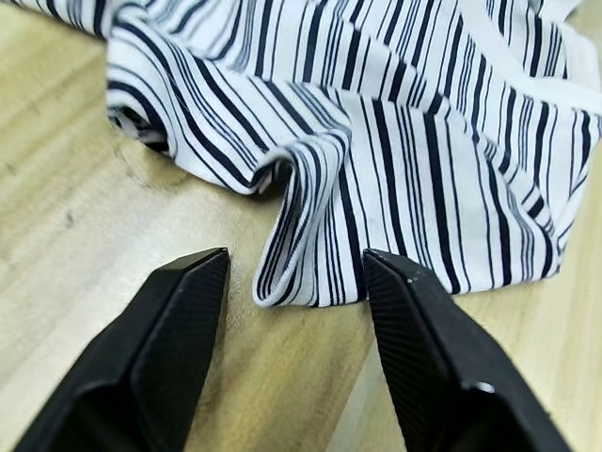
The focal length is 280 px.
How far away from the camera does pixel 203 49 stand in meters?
0.112

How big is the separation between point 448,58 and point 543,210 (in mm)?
88

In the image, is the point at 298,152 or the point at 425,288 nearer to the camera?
the point at 425,288

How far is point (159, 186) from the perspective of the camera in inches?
3.93

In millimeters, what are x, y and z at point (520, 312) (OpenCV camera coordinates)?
(90, 29, 118)

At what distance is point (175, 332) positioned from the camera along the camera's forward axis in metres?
0.062

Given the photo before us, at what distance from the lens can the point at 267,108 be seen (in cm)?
11.1

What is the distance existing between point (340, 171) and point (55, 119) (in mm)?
102

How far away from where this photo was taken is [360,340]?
0.101 meters

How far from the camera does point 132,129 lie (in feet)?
0.302

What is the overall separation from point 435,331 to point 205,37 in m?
0.131

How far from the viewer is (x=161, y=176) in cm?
10.1

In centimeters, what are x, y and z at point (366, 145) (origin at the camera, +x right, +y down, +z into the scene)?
(2.7, -4.0, 11.9)

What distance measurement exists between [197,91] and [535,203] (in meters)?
0.152

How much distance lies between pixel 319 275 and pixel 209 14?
0.373 ft

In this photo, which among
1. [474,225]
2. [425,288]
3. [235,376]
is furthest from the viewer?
[474,225]

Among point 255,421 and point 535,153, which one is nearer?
point 255,421

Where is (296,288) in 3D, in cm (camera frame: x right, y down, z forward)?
(-0.2, 1.6, 9.6)

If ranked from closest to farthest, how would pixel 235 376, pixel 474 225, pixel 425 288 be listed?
1. pixel 425 288
2. pixel 235 376
3. pixel 474 225

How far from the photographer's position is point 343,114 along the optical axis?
0.392ft

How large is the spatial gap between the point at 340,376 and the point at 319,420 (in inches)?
0.58

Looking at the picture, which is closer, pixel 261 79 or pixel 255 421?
pixel 255 421

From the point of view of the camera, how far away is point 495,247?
11.8cm
